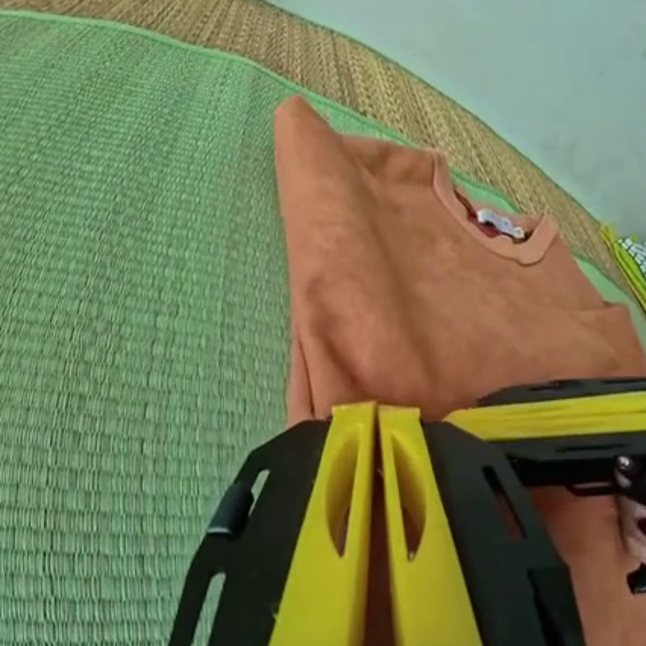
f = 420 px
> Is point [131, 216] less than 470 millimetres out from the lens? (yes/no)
Yes.
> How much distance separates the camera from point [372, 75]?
Around 596 millimetres.
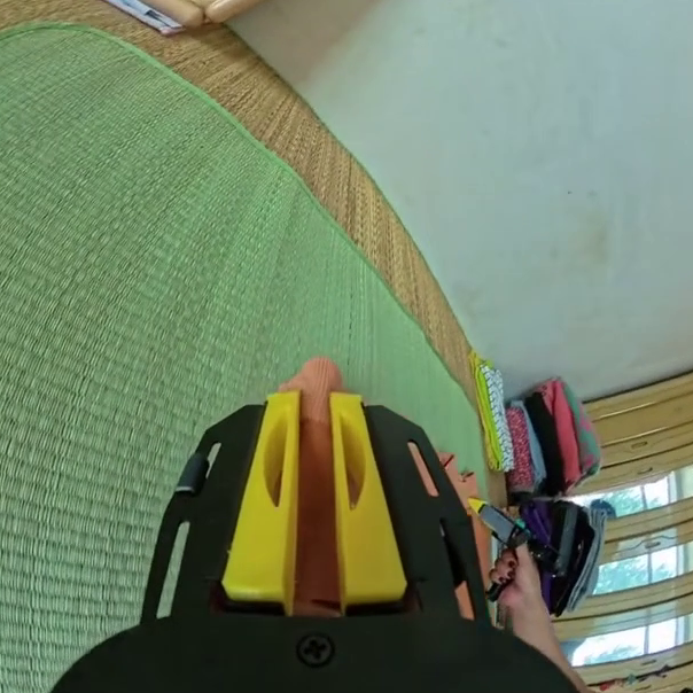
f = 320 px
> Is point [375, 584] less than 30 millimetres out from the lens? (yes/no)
No.
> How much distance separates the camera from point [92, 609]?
Around 83 millimetres.
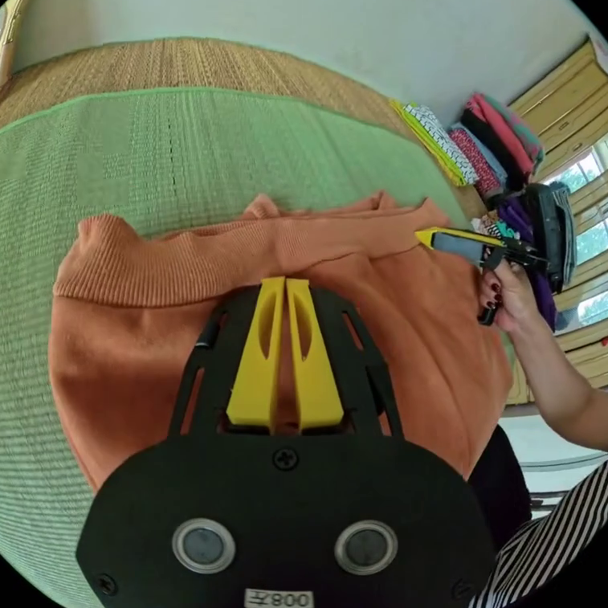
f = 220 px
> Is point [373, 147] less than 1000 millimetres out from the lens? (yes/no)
Yes.
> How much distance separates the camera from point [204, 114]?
Around 221 millimetres.
